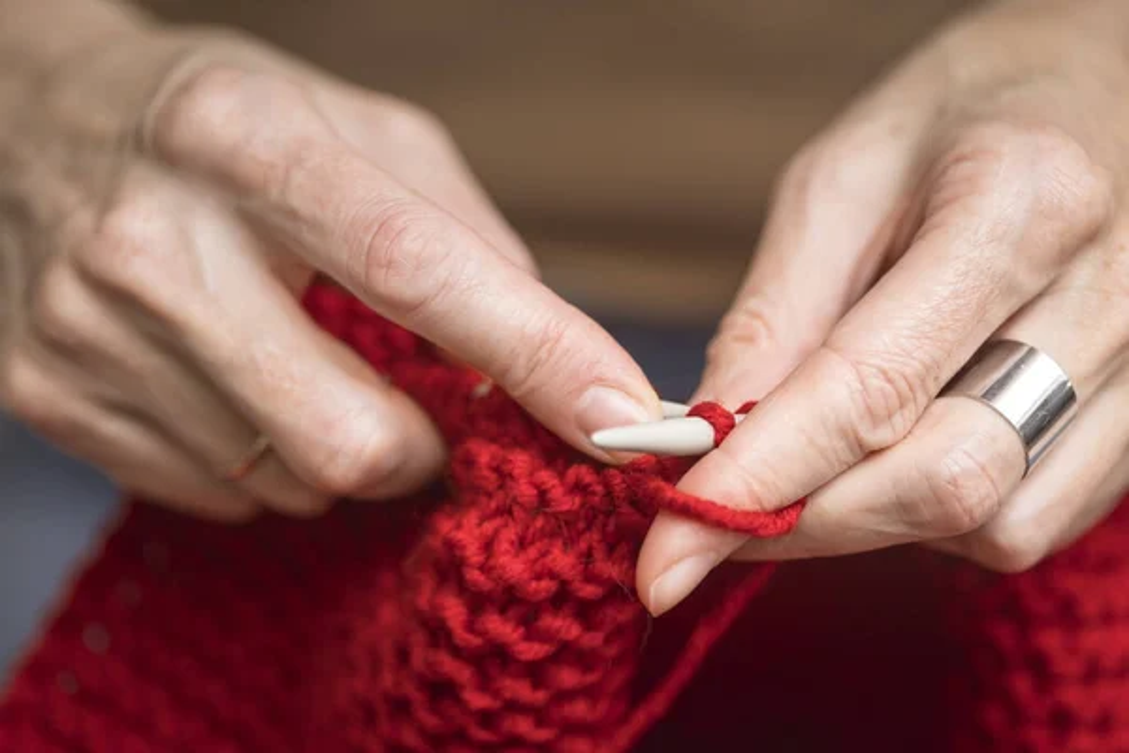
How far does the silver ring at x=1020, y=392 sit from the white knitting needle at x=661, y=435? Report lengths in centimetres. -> ~6.0 cm
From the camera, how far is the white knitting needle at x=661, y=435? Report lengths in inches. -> ~10.0 in
